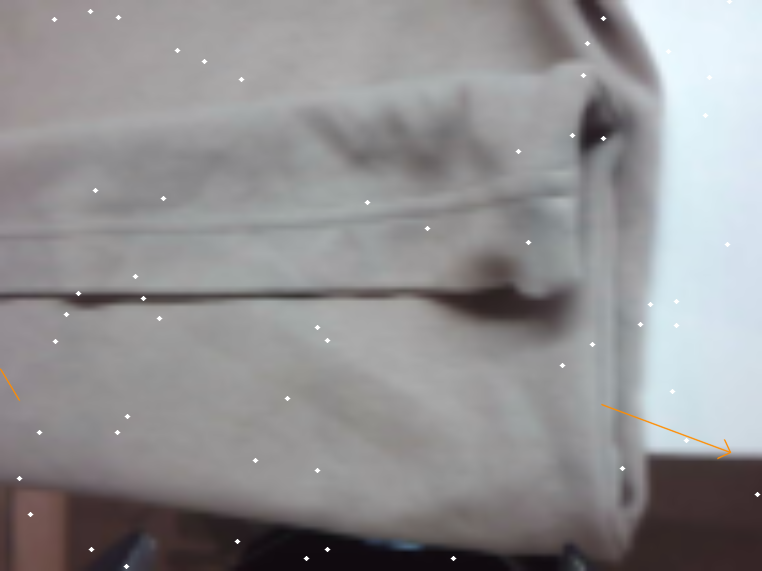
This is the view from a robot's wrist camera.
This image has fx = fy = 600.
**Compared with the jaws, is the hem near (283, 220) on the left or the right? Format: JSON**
{"result": "left"}

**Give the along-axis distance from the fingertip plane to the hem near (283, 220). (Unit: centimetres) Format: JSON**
{"result_cm": 11.0}

